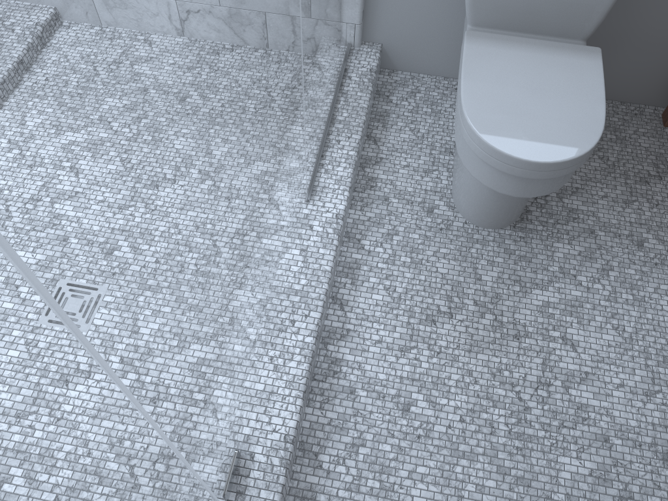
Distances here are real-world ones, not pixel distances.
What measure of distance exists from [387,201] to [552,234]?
1.67 feet

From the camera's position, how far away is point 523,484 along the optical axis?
136 centimetres

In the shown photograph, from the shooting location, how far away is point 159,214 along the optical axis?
1.97 m

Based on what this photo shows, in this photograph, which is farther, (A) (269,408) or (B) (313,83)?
(B) (313,83)

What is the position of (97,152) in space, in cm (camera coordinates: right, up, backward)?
(-91, 38, -223)

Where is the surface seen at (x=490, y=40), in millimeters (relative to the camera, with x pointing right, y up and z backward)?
(414, 554, -1528)

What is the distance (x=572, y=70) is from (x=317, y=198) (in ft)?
2.46

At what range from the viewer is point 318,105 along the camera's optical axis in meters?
2.47

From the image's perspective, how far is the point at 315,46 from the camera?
2.45 meters

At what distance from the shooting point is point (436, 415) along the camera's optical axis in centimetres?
144

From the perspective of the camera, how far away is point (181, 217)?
1.91 metres

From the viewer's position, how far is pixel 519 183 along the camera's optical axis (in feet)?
4.53

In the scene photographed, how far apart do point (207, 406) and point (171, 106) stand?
1.15 meters

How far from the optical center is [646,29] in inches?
72.2

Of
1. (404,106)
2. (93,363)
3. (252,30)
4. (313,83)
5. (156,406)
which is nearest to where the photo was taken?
(156,406)

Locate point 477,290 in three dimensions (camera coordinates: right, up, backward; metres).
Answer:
(0.41, -0.11, -1.64)

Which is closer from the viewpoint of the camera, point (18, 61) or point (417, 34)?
point (417, 34)

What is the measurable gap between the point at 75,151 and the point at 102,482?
126 cm

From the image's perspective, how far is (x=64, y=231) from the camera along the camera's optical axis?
2162 mm

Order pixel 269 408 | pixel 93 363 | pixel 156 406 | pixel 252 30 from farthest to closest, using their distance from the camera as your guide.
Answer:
pixel 252 30 → pixel 93 363 → pixel 156 406 → pixel 269 408

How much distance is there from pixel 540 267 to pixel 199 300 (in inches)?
39.8

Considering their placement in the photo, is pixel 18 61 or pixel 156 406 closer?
pixel 156 406

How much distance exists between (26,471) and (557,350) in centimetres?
172
